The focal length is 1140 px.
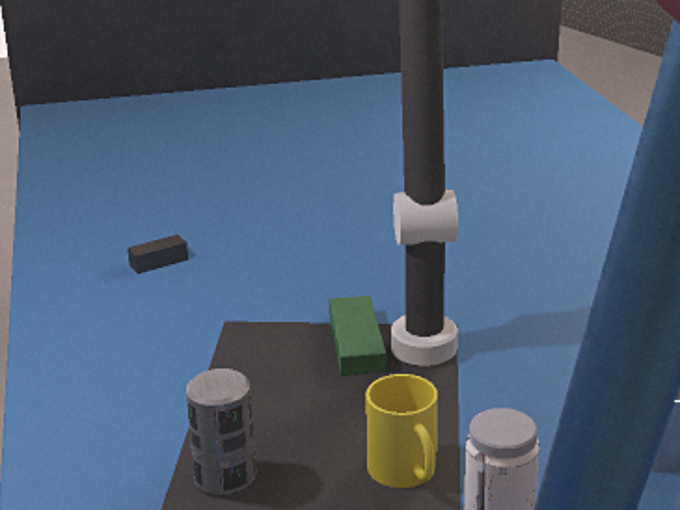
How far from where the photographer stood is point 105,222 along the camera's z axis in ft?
6.06

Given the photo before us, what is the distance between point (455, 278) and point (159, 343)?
1.419 feet

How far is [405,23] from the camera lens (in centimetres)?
130.9

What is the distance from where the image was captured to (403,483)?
4.046 ft

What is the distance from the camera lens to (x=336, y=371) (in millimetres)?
1442

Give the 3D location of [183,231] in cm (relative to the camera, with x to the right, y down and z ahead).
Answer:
(-24.5, -3.7, 181.0)

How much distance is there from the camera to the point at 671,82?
2.107 feet

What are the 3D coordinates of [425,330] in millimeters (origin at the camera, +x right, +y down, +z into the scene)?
(108, 95, 1437)

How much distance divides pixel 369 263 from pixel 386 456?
51.7 centimetres

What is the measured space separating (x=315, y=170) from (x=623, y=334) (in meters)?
1.32

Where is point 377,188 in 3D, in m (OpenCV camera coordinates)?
(0.063, -0.113, 1.940)

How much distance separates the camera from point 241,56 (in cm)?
240.3

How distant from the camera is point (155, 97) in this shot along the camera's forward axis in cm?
237.8

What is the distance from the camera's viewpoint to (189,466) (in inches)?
50.50

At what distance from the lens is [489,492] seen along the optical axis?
1079 millimetres
